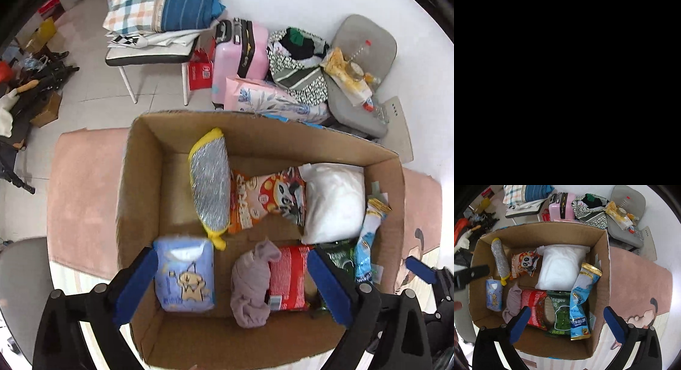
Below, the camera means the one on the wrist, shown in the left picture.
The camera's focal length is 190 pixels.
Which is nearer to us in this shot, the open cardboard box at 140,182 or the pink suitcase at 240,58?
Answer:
open cardboard box
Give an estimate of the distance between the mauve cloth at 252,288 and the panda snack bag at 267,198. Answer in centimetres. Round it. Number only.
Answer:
11
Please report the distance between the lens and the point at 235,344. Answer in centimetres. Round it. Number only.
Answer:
16
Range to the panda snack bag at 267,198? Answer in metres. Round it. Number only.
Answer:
0.21
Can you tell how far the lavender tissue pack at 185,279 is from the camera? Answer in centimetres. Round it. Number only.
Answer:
19
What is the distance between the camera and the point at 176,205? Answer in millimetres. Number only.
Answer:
232
